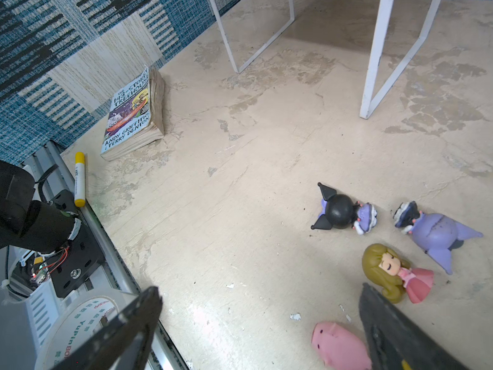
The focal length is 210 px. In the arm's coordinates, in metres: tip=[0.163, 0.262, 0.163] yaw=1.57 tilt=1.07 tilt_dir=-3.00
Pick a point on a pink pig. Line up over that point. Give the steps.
Pink pig: at (338, 346)
Spot straight below the gripper: (293, 316)
Offset right in the image: about 0.038 m
Offset up in the image: about -0.022 m
Image right, in the arm's axes = (cos(yaw), sin(yaw)) = (cos(1.57), sin(1.57)) = (0.001, 1.000)
Image up, in the arm's axes = (-sin(yaw), cos(yaw)) = (-1.000, 0.001)
Move = offset right * image right + offset up * image up = 0.038 * (0.001, 1.000) + (-0.022) * (-1.000, 0.001) = (0.022, 0.038) m
New position = tip + move = (0.163, 0.262) + (0.022, 0.038) = (0.185, 0.300) m
Length of the move = sqrt(0.022^2 + 0.038^2) = 0.044 m
Lined up already (within 0.02 m)? 0.044 >= 0.02, so no
